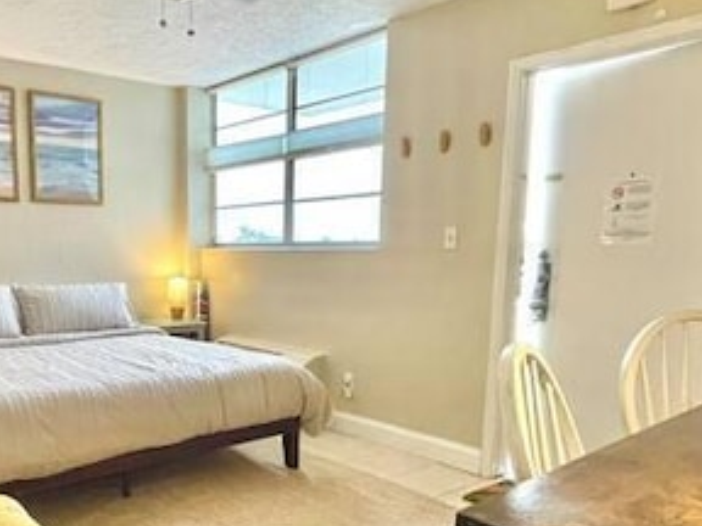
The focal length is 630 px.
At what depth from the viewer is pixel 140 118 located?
4655mm

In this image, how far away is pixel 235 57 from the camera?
420 cm

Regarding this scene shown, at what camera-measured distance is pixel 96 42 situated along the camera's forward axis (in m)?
3.68

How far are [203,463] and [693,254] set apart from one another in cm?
233

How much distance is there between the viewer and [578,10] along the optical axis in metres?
3.06

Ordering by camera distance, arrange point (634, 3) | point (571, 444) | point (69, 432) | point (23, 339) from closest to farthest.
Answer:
point (571, 444)
point (69, 432)
point (634, 3)
point (23, 339)

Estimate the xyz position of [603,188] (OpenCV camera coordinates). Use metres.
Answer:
(1.02, -0.29, 3.08)

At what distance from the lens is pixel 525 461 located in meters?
1.30

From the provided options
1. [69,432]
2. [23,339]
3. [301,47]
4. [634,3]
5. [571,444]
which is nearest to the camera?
[571,444]

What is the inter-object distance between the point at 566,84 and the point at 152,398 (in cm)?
229

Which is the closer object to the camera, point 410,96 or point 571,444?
point 571,444

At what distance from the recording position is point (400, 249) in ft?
12.0

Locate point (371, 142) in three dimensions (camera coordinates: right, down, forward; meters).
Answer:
(0.07, -0.68, 3.92)

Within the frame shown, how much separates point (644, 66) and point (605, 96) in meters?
0.16

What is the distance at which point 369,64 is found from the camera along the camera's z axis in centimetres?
400

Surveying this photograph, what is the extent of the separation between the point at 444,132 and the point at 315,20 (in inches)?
36.6

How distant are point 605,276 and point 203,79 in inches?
120

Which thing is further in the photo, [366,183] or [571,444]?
[366,183]

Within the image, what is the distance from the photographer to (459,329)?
3401 millimetres

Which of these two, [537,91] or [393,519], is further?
[537,91]

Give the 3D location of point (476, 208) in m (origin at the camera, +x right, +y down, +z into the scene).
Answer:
(0.56, -0.24, 3.34)

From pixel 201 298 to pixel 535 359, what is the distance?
3686 mm

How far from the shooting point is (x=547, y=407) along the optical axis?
1538 millimetres
